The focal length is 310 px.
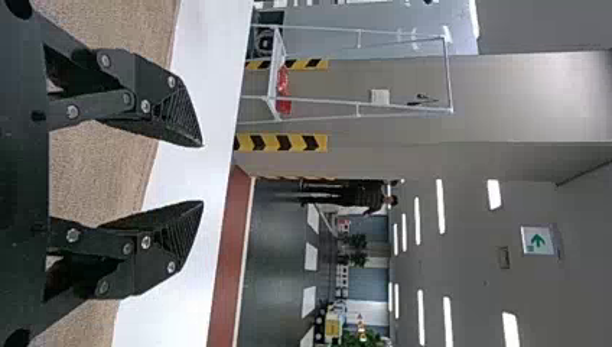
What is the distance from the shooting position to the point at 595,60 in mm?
2044

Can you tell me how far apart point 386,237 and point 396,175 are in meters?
12.685

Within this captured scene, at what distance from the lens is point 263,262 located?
3.597 metres

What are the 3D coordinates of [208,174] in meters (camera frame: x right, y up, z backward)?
(-0.147, -0.003, -0.450)

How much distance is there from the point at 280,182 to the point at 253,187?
117.0cm

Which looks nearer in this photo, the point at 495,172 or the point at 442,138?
the point at 442,138

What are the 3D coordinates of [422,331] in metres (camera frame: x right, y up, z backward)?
(2.709, -3.875, -7.565)

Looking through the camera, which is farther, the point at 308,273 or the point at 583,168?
the point at 308,273

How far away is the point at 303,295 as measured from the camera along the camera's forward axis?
6276 millimetres

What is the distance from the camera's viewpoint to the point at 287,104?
6.744ft

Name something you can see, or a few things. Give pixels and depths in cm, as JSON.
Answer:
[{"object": "towel", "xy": [119, 171], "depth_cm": 26.4}]

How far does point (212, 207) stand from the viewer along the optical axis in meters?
0.462

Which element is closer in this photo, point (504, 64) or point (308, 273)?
point (504, 64)

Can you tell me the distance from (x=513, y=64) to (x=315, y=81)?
136.2 centimetres

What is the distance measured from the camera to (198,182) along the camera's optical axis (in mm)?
422

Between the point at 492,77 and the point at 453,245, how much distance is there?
4014mm

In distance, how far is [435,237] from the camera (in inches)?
262.71

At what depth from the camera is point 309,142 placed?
2189 millimetres
